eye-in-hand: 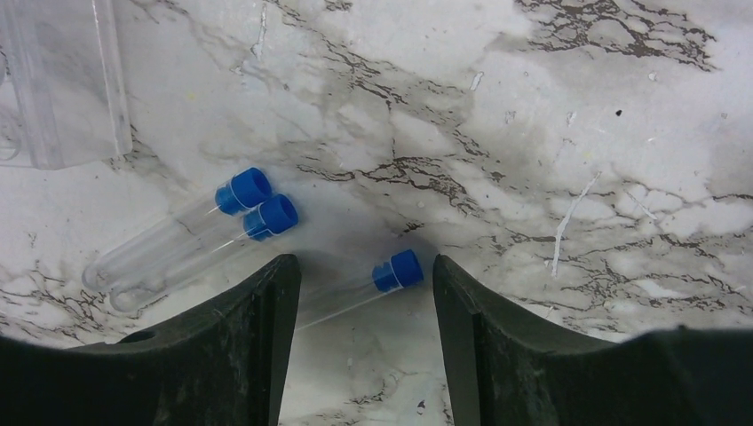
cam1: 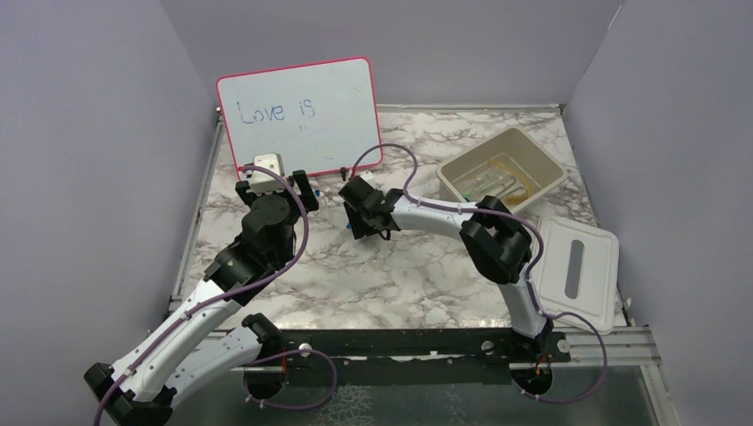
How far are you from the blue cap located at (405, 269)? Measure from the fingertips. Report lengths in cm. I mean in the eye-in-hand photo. 1.6 centimetres
